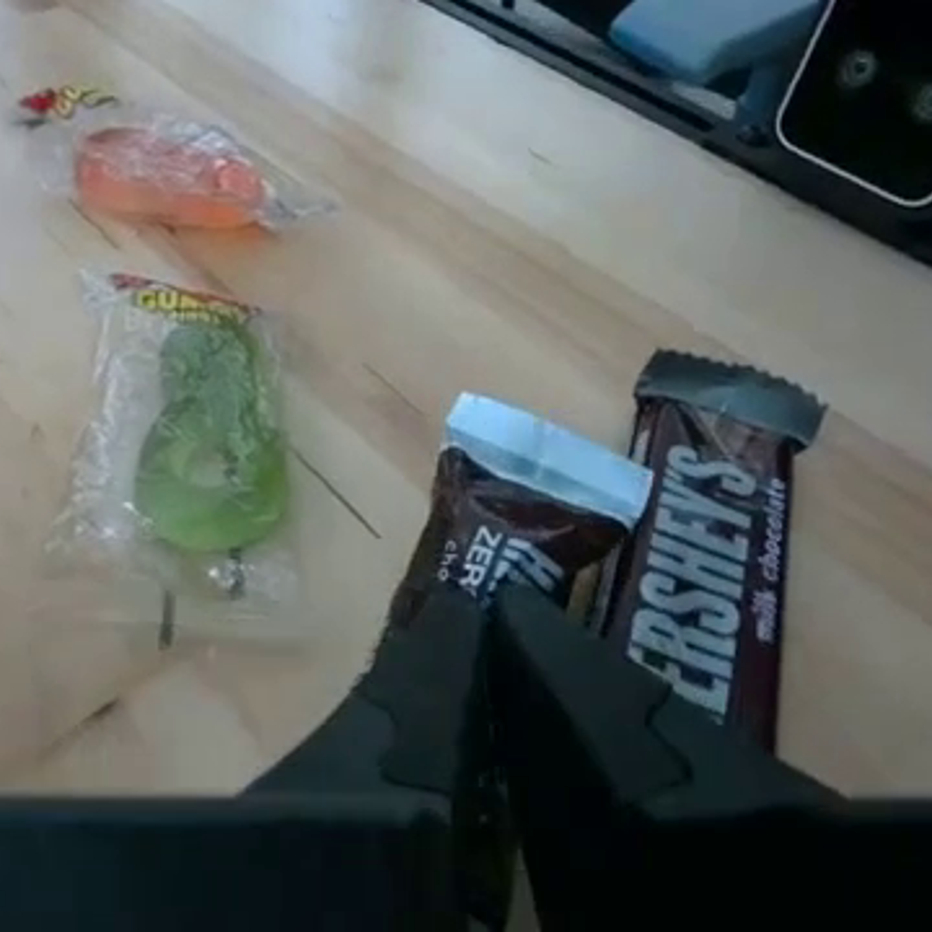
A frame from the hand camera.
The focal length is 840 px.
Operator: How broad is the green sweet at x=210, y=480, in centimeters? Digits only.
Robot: 2.2
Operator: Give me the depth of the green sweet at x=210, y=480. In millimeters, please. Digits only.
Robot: 133
